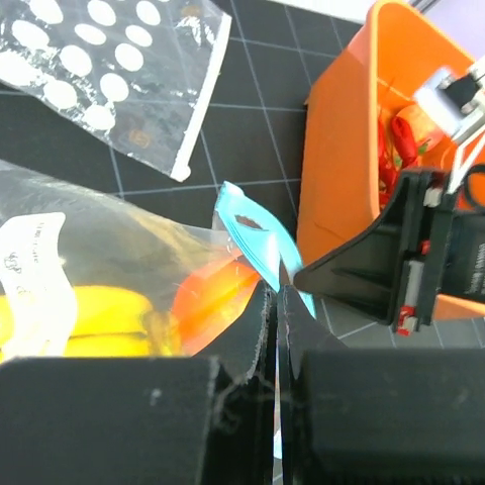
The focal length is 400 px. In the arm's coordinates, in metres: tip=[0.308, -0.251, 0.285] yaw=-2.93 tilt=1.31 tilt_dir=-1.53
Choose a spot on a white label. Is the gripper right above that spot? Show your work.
White label: at (45, 317)
Going straight down, the gripper lands at: (118, 359)
Error right in the image ≈ -0.065 m
Error up in the image ≈ 0.028 m
Image right, in the arm's axes = (cos(yaw), sin(yaw)) = (cos(-2.93), sin(-2.93)) = (-0.978, -0.210)
Image up, in the arm's axes = (-sin(yaw), cos(yaw)) = (0.210, -0.978)
Move = error right × image right + error up × image up = -0.065 × (-0.978, -0.210) + 0.028 × (0.210, -0.978) = (0.069, -0.014) m
Target = tip + move = (0.308, -0.251) + (0.069, -0.014) = (0.377, -0.265) m
Distance to move = √(0.069² + (-0.014)²) = 0.070 m
Lined up (within 0.02 m)? 0.070 ≥ 0.02, so no
